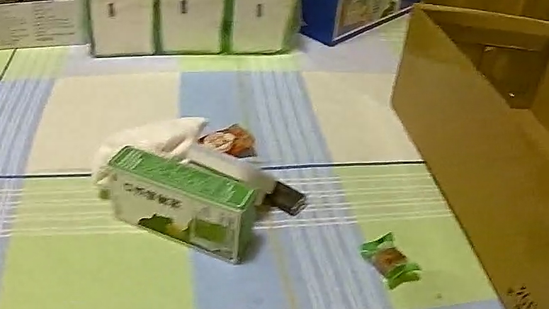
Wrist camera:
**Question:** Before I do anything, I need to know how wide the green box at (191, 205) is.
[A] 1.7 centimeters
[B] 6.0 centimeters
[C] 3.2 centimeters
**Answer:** B

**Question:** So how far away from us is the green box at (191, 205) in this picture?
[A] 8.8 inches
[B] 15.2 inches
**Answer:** B

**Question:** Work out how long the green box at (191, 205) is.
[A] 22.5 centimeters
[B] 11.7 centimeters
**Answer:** B

